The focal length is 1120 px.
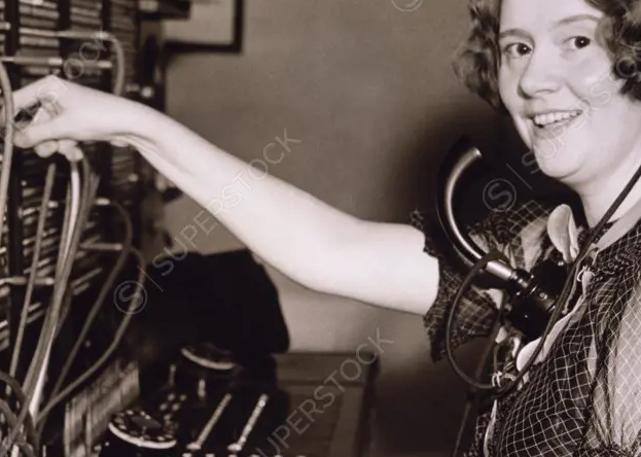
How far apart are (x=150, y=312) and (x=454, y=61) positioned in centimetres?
96

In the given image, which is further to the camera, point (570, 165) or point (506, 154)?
point (506, 154)

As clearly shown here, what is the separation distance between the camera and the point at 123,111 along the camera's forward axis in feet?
4.76

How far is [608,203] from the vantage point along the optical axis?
4.69ft

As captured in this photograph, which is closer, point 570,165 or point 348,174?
point 570,165

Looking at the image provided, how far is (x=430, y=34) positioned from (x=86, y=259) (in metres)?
0.94

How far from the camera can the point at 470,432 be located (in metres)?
2.54

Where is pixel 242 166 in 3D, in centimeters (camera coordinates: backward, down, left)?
(-153, -9, 11)

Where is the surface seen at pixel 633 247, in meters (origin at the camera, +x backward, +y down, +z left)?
(-1.24, 0.02, -0.35)

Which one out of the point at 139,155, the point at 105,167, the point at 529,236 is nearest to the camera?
the point at 529,236

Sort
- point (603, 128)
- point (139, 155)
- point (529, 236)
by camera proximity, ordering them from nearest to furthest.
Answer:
point (603, 128), point (529, 236), point (139, 155)

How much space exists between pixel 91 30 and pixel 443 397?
3.90ft

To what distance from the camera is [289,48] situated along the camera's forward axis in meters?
2.50

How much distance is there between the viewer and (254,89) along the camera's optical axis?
2.52m

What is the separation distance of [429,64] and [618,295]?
1.34 m

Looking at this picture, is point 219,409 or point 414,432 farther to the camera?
point 414,432

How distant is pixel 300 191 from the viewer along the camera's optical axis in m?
1.68

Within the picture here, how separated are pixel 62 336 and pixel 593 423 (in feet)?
3.18

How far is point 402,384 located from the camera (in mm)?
2598

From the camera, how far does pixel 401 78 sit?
2491mm

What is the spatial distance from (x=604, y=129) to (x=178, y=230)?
4.48 feet

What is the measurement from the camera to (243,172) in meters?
1.53

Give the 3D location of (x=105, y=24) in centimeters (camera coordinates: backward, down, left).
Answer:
(-210, -38, 40)
